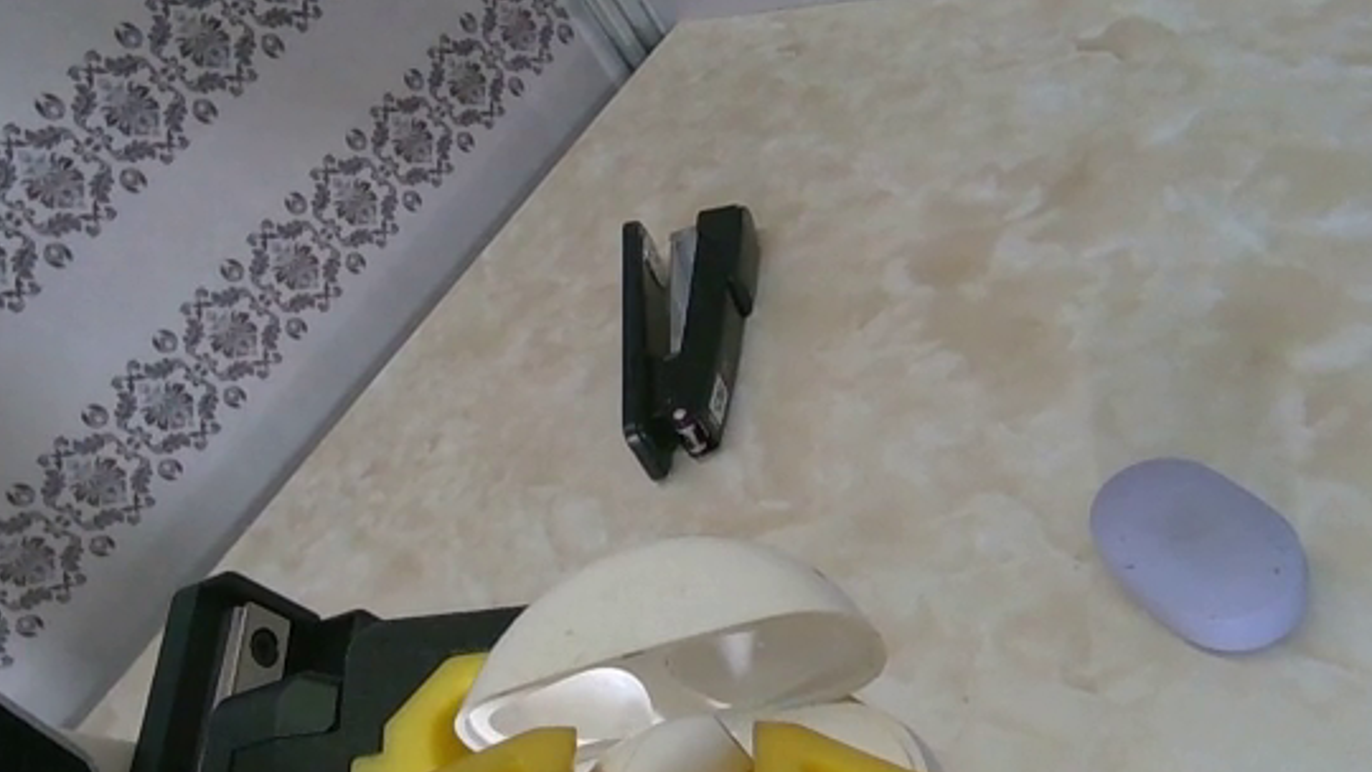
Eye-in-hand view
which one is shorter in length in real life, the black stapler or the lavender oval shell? lavender oval shell
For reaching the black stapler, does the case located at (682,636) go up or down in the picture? up
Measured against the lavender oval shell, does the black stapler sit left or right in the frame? left
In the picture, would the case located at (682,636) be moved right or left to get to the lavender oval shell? right
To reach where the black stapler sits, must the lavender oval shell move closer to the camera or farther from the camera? farther
